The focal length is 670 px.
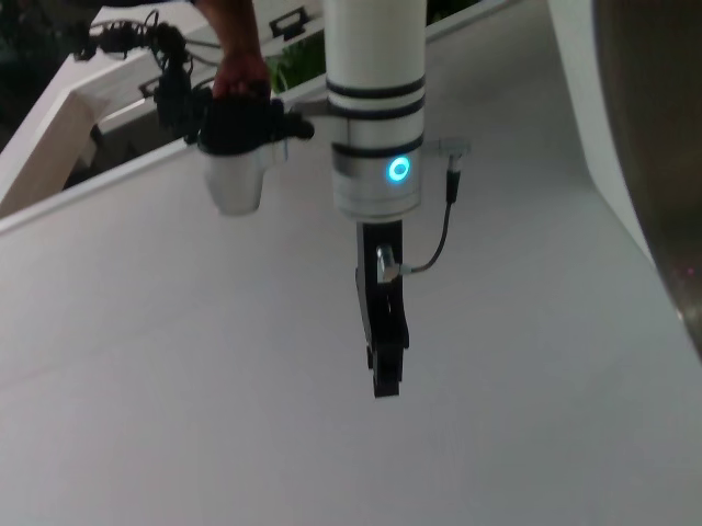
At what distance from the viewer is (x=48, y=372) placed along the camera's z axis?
82.8 cm

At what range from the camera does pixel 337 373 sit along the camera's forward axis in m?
0.658

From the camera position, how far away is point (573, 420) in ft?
1.788

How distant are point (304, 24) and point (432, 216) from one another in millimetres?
665

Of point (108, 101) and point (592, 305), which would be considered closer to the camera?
point (592, 305)

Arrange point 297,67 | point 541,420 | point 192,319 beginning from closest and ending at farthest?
point 541,420 < point 192,319 < point 297,67

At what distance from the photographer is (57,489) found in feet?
2.271

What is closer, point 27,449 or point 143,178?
point 27,449

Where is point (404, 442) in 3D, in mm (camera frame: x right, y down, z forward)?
(53, 153, 582)

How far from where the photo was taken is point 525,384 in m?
0.579

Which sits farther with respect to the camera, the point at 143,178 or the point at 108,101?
the point at 108,101

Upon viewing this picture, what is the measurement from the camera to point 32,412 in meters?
0.788

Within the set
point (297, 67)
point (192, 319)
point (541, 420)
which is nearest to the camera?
point (541, 420)

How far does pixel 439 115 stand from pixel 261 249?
11.82 inches

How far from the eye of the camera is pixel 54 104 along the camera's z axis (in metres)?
1.536

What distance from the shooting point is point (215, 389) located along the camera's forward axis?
27.76 inches

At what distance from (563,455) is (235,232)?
1.680ft

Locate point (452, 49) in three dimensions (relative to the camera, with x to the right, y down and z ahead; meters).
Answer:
(0.162, -0.323, 1.003)

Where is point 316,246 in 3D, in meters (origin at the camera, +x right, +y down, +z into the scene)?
(-0.033, -0.024, 0.802)

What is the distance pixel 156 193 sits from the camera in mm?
1032

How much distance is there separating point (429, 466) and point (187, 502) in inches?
9.08

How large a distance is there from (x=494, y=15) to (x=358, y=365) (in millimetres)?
637

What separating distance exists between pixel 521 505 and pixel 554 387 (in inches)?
4.14
